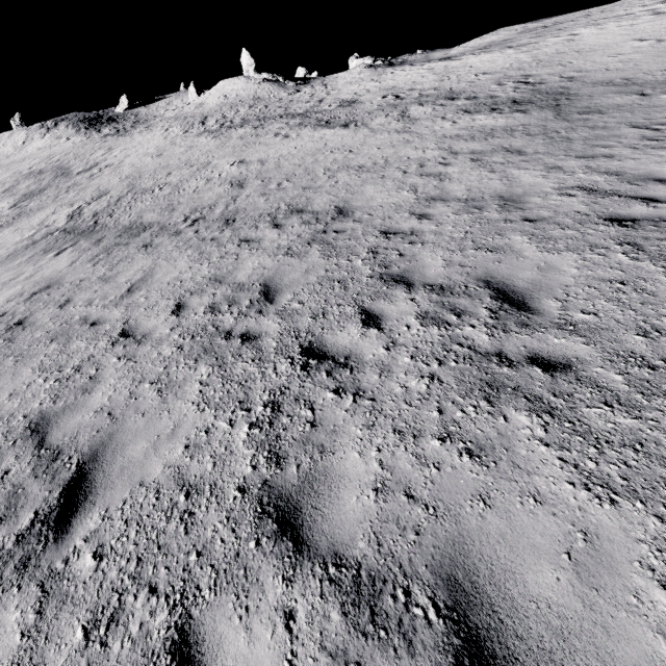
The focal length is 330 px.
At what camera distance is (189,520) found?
3.07 meters

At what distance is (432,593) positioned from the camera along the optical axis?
7.41 ft

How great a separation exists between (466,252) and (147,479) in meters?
5.88

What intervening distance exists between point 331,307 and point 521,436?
131 inches

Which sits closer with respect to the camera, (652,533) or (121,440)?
(652,533)

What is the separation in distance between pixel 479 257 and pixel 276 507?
5030 millimetres

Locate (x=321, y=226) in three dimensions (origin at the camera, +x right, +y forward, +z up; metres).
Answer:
(-0.32, 8.81, 2.82)

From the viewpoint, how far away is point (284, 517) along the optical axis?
2.90m

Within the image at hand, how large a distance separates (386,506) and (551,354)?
2.51 metres

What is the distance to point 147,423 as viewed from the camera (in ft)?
14.0

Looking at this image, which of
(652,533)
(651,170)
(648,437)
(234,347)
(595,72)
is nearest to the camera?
(652,533)

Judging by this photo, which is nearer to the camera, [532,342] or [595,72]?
[532,342]

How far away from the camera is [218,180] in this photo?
16.1 metres

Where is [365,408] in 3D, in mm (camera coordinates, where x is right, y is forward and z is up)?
(362, 3680, -834)

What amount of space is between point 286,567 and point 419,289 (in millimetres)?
4154

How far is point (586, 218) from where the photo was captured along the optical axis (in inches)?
240

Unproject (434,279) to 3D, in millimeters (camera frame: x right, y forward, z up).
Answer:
(1685, 5531, 890)

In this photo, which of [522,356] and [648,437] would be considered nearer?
[648,437]

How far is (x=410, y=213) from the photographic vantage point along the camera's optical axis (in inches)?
322

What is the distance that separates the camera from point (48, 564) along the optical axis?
303 centimetres

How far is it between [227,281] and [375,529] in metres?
6.00

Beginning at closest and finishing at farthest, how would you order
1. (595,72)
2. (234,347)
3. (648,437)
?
(648,437), (234,347), (595,72)

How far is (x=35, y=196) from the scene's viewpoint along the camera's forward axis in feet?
84.7
